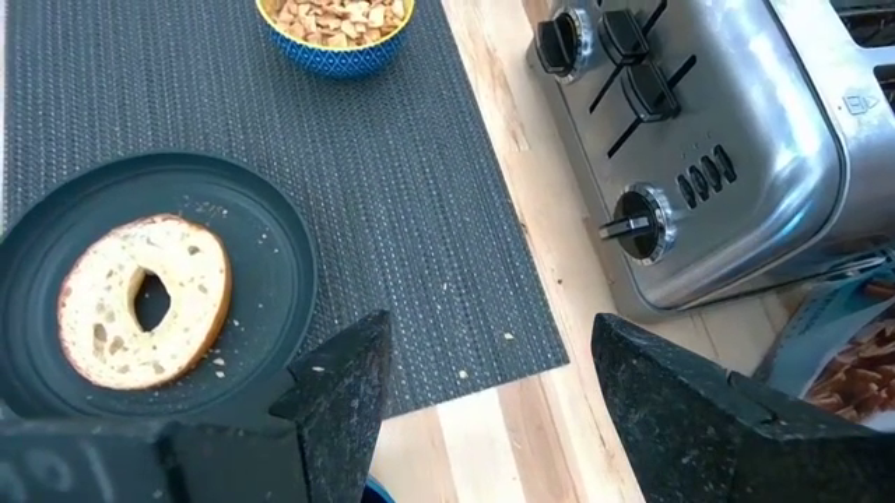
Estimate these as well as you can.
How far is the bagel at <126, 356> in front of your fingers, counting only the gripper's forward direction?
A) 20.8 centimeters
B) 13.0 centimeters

B) 13.0 centimeters

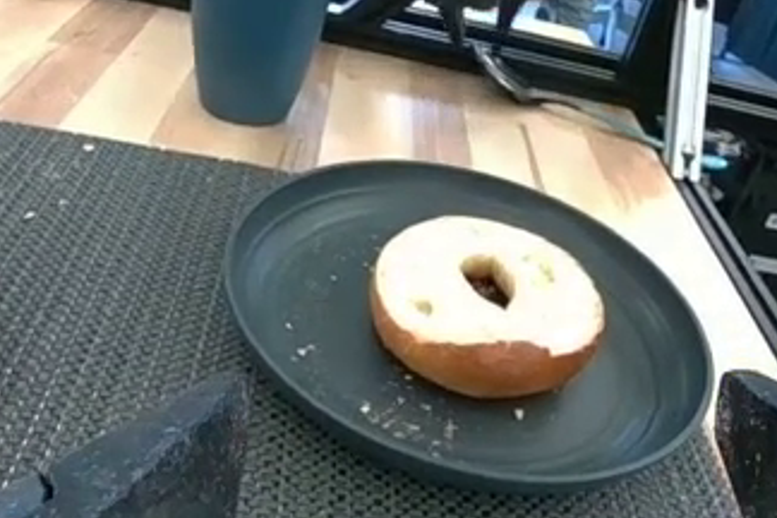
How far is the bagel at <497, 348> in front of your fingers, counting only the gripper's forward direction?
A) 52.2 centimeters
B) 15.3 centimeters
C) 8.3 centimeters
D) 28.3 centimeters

B) 15.3 centimeters

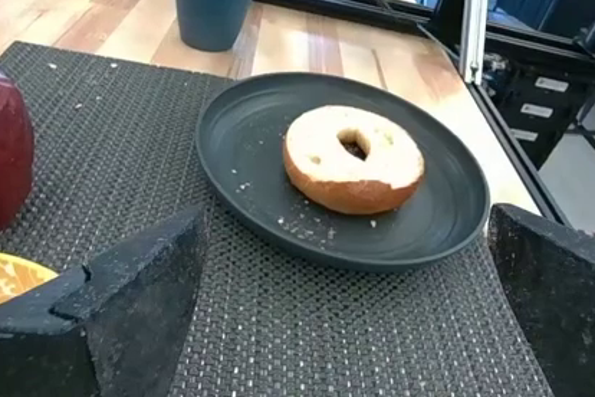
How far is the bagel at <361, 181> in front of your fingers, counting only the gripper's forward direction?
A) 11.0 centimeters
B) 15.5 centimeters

B) 15.5 centimeters

